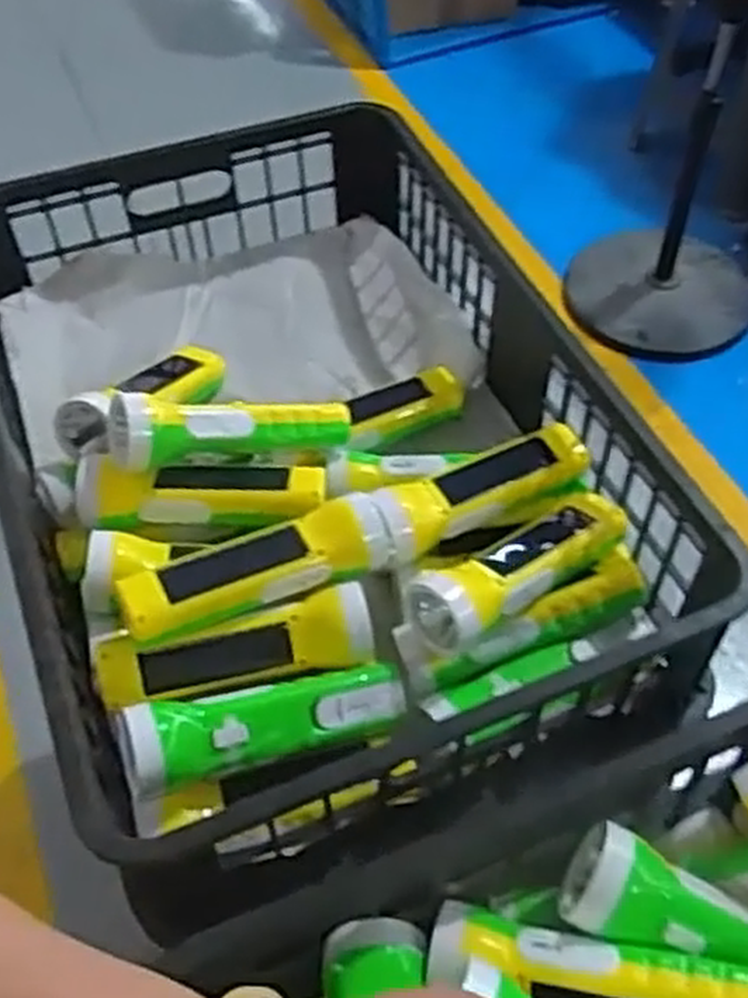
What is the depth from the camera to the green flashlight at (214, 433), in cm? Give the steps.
Opposite edges: (106, 432), (350, 430)
Real span across the line of sight ≈ 17.4 cm
Span in the image = √((350 − 106)² + (432 − 430)²) = 244 px
Focal length ≈ 1000 px
Depth = focal length × real span ÷ span in the image = 1000 × 17.4 ÷ 244 = 71.3 cm
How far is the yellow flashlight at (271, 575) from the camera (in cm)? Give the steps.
Opposite edges: (122, 618), (387, 523)
Real span across the line of sight ≈ 18.0 cm
Span in the image = √((387 − 122)² + (618 − 523)²) = 282 px
Depth = focal length × real span ÷ span in the image = 1000 × 18.0 ÷ 282 = 63.8 cm
